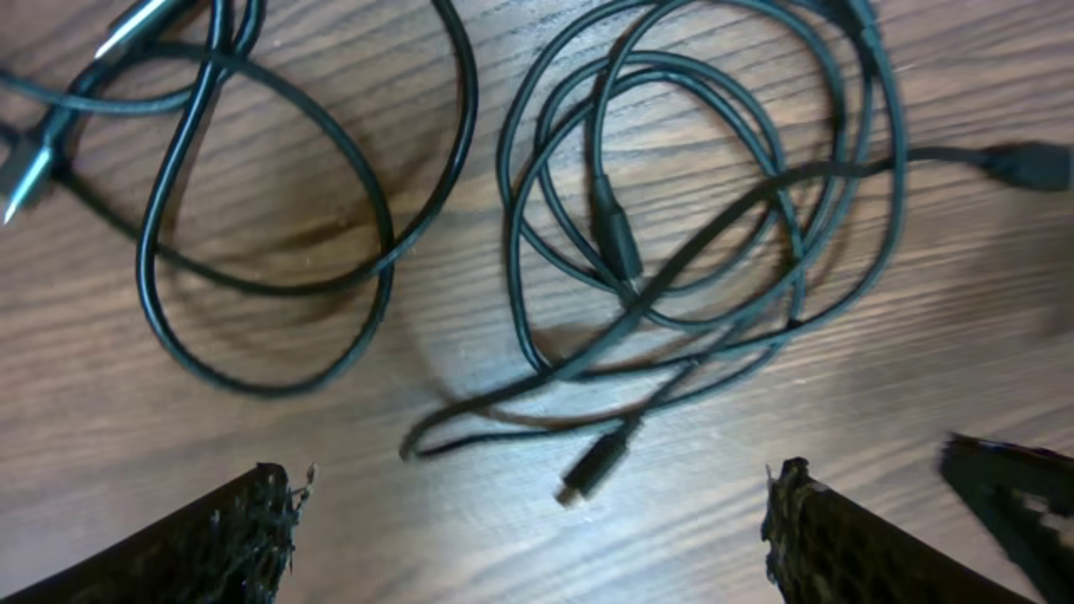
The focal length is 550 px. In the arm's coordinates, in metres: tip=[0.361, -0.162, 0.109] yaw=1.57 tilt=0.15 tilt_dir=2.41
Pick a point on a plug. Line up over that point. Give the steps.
Plug: at (1031, 166)
Going straight down, the gripper lands at: (506, 290)
Offset right in the picture ≈ 0.198 m
Offset up in the picture ≈ 0.045 m
Picture right, in the arm's axes = (cos(yaw), sin(yaw)) = (cos(1.57), sin(1.57)) = (0.001, 1.000)
Picture up, in the arm's axes = (-sin(yaw), cos(yaw)) = (-1.000, 0.001)
Move = offset right * picture right + offset up * picture up = 0.198 * (0.001, 1.000) + 0.045 * (-1.000, 0.001) = (-0.045, 0.198) m
New position = tip + move = (0.361, -0.162) + (-0.045, 0.198) = (0.316, 0.036) m
Length of the move = sqrt((-0.045)^2 + 0.198^2) = 0.203 m
Lined up to begin with (within 0.02 m)? 0.203 >= 0.02, so no
